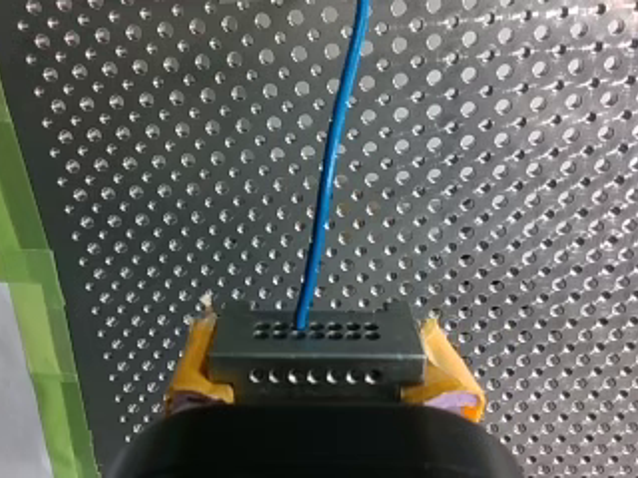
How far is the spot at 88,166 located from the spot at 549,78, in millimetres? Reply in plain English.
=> roughly 297 millimeters
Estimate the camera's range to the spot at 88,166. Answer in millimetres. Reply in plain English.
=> Looks like 404 millimeters.
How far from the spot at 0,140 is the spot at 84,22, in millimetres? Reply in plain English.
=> 102 millimeters
